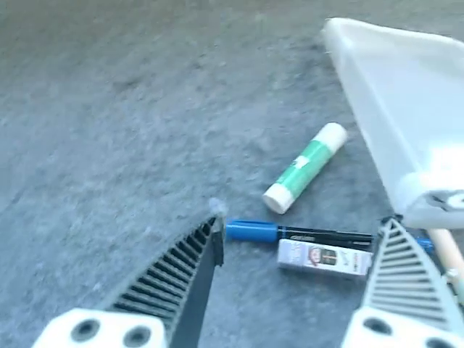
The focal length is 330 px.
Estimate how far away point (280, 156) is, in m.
0.265
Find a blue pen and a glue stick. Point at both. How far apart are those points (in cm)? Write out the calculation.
Blue pen: at (304, 233), depth: about 22.4 cm
Glue stick: at (304, 167), depth: about 23.8 cm
Difference across the image: about 4.6 cm
Depth difference = 23.8 - 22.4 = 1.4 cm
Distance = sqrt(difference across the image^2 + depth difference^2) = sqrt(4.6^2 + 1.4^2) = 4.8 cm
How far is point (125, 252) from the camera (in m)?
0.237
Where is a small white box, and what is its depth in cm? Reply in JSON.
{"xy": [324, 258], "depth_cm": 20.8}
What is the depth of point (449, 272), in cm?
20.4
